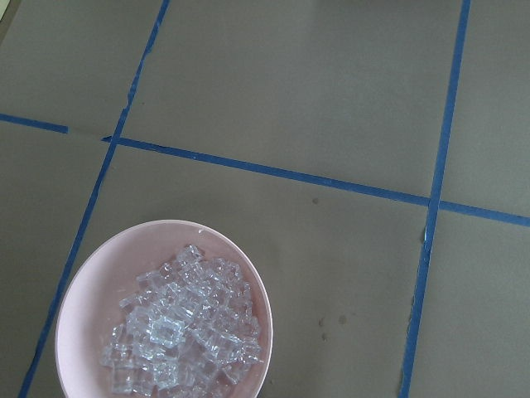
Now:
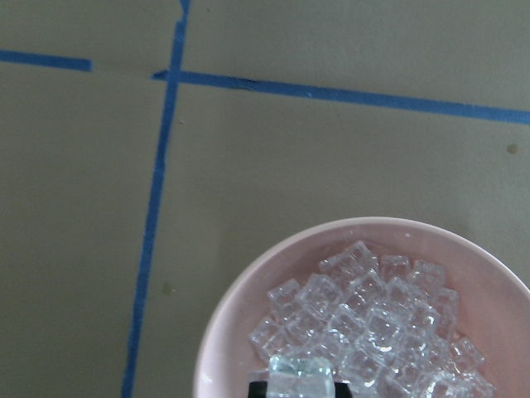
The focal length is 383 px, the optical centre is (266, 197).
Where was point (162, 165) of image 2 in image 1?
[96, 193]
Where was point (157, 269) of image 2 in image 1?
[79, 260]
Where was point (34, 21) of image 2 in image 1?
[41, 102]
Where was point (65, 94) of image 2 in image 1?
[49, 146]
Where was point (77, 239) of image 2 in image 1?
[34, 236]
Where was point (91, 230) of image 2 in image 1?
[44, 231]
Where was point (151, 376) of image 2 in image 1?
hidden
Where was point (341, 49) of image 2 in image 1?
[217, 131]
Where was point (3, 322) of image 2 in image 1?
out of view
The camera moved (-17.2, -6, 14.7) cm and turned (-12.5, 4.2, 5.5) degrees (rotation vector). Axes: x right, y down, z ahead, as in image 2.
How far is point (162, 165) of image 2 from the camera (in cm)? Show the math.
In image 1: (96, 193)
Lens distortion: small
Without the rotation = (96, 193) rotated by (12.5, -4.2, -5.5) degrees = (53, 125)
Shift in x = 53 - 162 = -109 px
Pixels from centre = 53 - 266 = -213 px
Depth = (focal length * move right - pixels from centre * move ahead) / shift = (383 * (-17.2) - (-213) * 14.7) / (-109) = (-6587.6 - (-3131.1)) / (-109) = -3456.5 / (-109) = 31.7 cm
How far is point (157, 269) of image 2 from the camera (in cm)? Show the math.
In image 1: (79, 260)
Lens distortion: small
Without the rotation = (79, 260) rotated by (12.5, -4.2, -5.5) degrees = (50, 196)
Shift in x = 50 - 157 = -107 px
Pixels from centre = 50 - 266 = -216 px
Depth = (focal length * move right - pixels from centre * move ahead) / shift = (383 * (-17.2) - (-216) * 14.7) / (-107) = (-6587.6 - (-3175.2)) / (-107) = -3412.4 / (-107) = 31.9 cm
